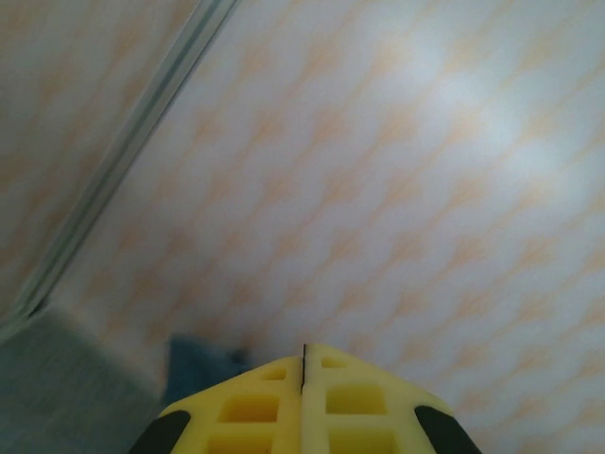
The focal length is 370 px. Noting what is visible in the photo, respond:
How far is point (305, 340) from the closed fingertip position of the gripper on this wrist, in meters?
0.587

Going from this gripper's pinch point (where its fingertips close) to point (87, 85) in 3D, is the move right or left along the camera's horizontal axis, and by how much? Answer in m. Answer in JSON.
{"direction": "left", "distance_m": 0.241}

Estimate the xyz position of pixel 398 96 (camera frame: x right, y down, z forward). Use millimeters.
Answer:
(139, -181, 513)

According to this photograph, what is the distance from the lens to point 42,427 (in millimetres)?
544

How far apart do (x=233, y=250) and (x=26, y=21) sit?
39.9 centimetres

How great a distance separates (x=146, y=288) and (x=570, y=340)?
717 mm

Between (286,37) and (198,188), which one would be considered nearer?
(286,37)

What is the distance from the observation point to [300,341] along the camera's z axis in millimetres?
661

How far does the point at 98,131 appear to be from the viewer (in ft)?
1.667

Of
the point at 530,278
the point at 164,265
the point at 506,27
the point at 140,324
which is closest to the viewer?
the point at 506,27

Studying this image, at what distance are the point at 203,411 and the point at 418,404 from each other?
1.47 inches

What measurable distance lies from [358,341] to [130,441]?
0.415 metres

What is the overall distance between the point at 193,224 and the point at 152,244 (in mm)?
89

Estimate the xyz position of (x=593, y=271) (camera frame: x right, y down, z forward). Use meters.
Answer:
(0.437, 0.065, 0.545)

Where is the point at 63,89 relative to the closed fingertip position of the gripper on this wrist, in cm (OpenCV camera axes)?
(-25.1, -18.2, 29.9)

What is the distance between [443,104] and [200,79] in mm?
349

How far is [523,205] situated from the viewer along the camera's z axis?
532 millimetres

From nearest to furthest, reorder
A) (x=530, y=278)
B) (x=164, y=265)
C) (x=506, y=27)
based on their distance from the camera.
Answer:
(x=506, y=27) < (x=530, y=278) < (x=164, y=265)

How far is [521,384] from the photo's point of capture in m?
0.617

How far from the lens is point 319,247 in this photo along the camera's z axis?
0.599 m

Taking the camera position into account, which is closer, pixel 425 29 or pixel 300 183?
pixel 425 29

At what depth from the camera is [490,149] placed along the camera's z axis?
51.7 cm

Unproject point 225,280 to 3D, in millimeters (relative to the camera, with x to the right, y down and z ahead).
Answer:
(-126, 91, 646)

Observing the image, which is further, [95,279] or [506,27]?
[95,279]

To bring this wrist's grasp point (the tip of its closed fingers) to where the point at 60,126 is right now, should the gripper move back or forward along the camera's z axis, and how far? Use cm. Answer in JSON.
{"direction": "forward", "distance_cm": 33.7}

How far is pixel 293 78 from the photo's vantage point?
1.725 feet

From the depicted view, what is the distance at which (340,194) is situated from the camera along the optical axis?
1.860 ft
